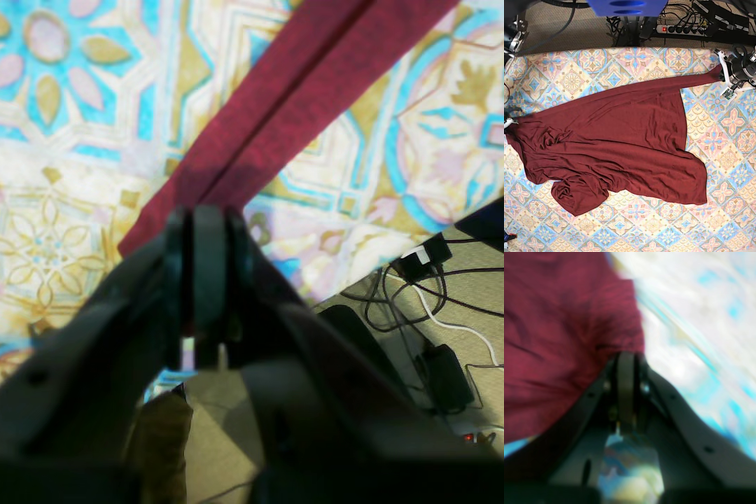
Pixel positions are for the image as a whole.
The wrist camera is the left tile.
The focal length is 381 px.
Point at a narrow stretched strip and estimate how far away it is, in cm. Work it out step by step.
Position in the image: (303, 92)
Endpoints: (244, 78), (307, 145)
Size in the image = √((307 - 244)² + (145 - 78)²) = 92 px
True size ≈ 3.5 cm
Depth = focal length × true size / size in the image = 381 × 3.5 / 92 = 14.5 cm
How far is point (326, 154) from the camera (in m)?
0.15
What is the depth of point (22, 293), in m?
0.18
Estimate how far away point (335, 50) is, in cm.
13.6
